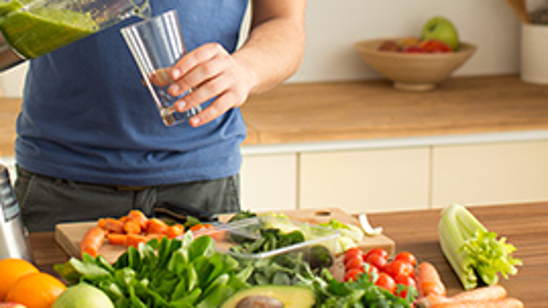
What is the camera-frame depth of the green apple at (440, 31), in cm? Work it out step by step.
Edges: (421, 28), (460, 44)
Actual size across the view ≈ 12.5 cm
Apparent size = sqrt((460 - 421)^2 + (44 - 28)^2) = 42 px
Focal length ≈ 1290 px
Depth = focal length * actual size / apparent size = 1290 * 12.5 / 42 = 383.9 cm
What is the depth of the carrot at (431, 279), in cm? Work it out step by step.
Edges: (429, 262), (429, 297)
Actual size across the view ≈ 4.6 cm
Apparent size = 297 - 262 = 35 px
Depth = focal length * actual size / apparent size = 1290 * 4.6 / 35 = 169.5 cm
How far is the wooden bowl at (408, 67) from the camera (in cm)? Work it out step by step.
Edges: (354, 47), (470, 58)
Actual size across the view ≈ 34.2 cm
Apparent size = sqrt((470 - 354)^2 + (58 - 47)^2) = 117 px
Depth = focal length * actual size / apparent size = 1290 * 34.2 / 117 = 377.1 cm
